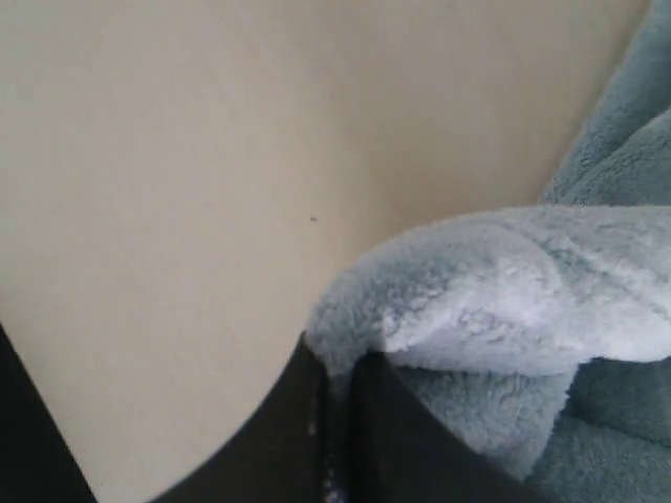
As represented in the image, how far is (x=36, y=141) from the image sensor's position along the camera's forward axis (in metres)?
0.276

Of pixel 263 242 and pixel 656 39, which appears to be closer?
pixel 656 39

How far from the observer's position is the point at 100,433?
0.296 meters

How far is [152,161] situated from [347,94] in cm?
10.6

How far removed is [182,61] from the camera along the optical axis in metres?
0.254

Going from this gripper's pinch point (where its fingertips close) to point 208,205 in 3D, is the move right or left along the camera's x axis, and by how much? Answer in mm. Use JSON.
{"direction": "left", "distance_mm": 66}

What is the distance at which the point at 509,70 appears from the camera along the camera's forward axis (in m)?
0.227

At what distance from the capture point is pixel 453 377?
0.401ft

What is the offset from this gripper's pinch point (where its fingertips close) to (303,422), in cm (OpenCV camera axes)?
(-0.6, -0.4, -4.1)

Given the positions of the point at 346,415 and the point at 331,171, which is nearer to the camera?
the point at 346,415

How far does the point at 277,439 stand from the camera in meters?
0.075

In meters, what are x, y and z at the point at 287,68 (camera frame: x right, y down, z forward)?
(-0.022, -0.075, 0.245)

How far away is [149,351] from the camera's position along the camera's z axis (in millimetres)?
282

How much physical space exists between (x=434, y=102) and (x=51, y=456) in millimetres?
289

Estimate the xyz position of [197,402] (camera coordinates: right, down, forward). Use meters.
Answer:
(-0.074, 0.095, 0.282)

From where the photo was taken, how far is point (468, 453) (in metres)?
0.071

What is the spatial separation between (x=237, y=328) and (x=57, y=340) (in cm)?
10.7

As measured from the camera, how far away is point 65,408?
298 mm

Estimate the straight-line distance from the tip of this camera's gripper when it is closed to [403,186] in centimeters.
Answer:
13.8

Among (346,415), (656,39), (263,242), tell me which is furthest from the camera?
(263,242)

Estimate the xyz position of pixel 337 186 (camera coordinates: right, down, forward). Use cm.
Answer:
(0.2, -2.0, 24.9)

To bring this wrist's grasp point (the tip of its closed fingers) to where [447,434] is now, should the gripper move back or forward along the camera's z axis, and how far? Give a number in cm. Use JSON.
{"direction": "back", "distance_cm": 4.4}

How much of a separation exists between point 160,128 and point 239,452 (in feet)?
0.720

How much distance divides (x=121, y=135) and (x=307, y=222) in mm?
107

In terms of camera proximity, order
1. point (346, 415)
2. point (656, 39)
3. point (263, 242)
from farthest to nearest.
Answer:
point (263, 242) → point (656, 39) → point (346, 415)

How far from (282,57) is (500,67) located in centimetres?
9.9
